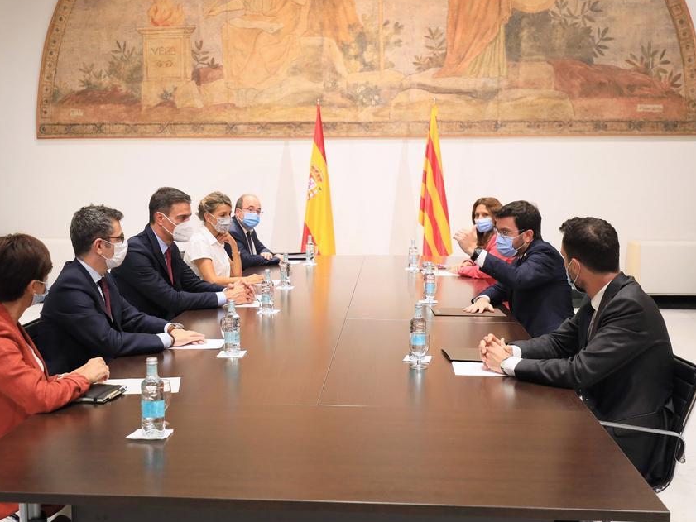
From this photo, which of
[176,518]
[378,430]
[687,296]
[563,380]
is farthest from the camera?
[687,296]

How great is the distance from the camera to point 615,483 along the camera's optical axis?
2170 millimetres

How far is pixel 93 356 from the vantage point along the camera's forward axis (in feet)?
12.1

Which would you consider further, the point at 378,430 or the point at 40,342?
the point at 40,342

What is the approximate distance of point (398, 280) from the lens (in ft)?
21.5

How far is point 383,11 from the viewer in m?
10.3

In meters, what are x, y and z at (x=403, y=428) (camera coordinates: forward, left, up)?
(2.62, -0.16, -0.50)

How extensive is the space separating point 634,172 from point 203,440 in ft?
28.8

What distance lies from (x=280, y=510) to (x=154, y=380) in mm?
652

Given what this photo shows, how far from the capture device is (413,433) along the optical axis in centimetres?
257

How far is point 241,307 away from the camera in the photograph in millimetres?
5063

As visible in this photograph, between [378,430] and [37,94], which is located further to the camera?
[37,94]

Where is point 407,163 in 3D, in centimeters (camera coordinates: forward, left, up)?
(1047, -70, 116)

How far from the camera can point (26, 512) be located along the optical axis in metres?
2.24

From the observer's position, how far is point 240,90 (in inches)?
409

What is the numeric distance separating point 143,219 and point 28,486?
879 centimetres

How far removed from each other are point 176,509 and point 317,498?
357 mm

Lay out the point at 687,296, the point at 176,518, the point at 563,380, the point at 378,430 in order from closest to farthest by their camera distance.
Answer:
the point at 176,518 → the point at 378,430 → the point at 563,380 → the point at 687,296

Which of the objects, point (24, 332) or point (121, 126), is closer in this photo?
point (24, 332)

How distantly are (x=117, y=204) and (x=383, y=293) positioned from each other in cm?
579

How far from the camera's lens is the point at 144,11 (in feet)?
34.0

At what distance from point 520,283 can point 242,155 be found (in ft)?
20.4

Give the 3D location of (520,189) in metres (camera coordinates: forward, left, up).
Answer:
(10.38, -2.02, 0.84)
